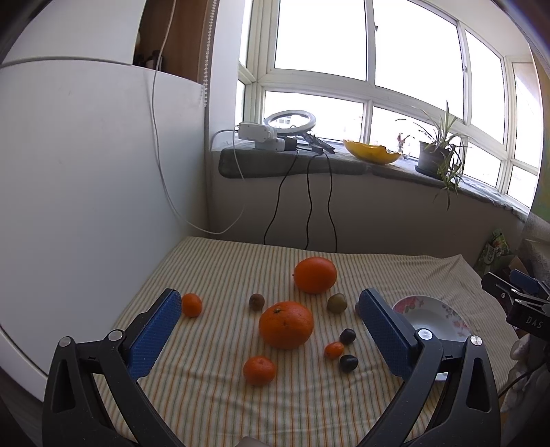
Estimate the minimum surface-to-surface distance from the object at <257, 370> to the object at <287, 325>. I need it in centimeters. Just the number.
2.4
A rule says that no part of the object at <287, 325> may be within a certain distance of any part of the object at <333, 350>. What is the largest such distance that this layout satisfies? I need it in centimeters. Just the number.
2.8
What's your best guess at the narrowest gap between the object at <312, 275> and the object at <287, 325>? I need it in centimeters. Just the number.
7.1
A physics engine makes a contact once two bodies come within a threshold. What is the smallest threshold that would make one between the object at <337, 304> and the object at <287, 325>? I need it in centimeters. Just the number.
6.9
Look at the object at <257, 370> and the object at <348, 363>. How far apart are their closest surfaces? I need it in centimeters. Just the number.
8.4
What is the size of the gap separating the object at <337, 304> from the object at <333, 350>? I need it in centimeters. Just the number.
7.2
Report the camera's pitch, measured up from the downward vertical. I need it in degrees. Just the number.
64
